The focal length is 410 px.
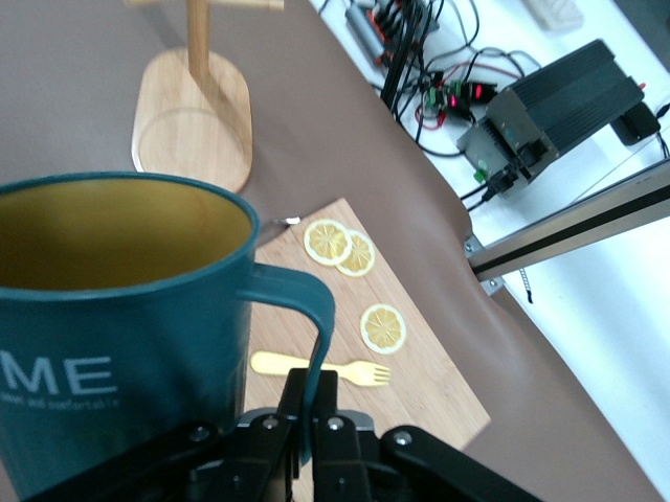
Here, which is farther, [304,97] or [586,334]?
[586,334]

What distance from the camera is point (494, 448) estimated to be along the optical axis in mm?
500

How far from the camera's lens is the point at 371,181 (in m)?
0.55

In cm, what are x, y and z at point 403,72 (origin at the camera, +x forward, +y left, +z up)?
(61.9, -10.0, 28.1)

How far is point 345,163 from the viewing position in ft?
1.82

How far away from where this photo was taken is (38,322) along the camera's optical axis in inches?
3.15

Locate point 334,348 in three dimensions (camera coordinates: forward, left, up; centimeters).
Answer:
(45.9, 0.4, -10.5)

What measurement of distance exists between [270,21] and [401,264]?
40.3 centimetres

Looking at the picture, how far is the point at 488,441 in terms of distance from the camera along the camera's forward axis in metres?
0.50

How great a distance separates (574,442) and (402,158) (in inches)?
17.63

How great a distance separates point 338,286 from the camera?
48.2 cm

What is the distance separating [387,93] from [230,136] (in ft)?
0.82

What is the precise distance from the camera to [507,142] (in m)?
0.58

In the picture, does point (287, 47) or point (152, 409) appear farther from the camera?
point (287, 47)

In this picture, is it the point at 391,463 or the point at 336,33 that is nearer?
the point at 391,463

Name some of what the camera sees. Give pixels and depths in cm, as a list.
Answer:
- thin handle (317,313): 11.3 cm
- cup (114,344): 8.8 cm

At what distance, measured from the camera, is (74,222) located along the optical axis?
133 millimetres

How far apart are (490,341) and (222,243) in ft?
1.55
